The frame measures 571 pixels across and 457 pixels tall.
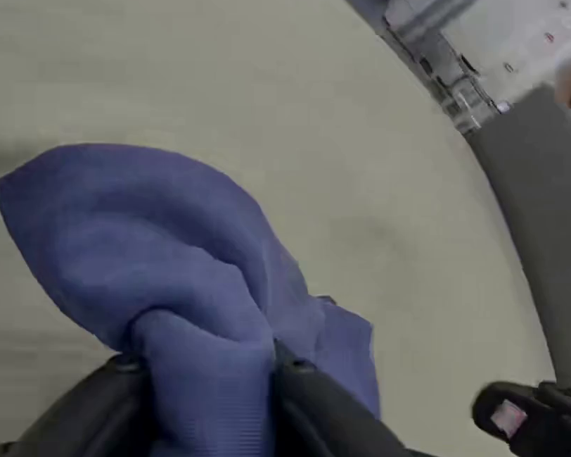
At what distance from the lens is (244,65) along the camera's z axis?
16.41 inches

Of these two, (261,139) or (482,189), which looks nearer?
(261,139)

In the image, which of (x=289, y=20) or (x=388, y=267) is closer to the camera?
(x=388, y=267)

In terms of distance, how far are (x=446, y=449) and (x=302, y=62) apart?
1.804ft

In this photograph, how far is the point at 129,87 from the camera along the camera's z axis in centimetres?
26.6

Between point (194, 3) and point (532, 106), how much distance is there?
169.5 centimetres

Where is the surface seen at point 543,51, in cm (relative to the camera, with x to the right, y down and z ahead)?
(557.1, -338.3, 679.1)

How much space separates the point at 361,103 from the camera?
0.68m

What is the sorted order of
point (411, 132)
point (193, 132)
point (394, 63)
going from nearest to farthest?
point (193, 132), point (411, 132), point (394, 63)

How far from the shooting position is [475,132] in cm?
174.5

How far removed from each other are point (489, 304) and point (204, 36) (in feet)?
2.44

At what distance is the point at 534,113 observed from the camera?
1527 mm

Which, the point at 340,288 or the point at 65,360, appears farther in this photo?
the point at 340,288

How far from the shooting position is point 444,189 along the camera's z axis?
86.8 centimetres

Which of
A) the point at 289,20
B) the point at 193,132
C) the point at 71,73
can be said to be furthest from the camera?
the point at 289,20

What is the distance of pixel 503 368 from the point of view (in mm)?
692

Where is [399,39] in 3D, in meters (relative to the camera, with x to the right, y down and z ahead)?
(2.154, -3.271, 6.470)

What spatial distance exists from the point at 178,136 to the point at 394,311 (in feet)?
0.95

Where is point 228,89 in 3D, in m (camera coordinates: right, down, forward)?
(-0.053, -0.134, 0.367)

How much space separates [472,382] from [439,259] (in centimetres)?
20.0

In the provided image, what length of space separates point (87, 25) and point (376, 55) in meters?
0.95

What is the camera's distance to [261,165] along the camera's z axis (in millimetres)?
350

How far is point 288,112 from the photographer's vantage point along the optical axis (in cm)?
44.0
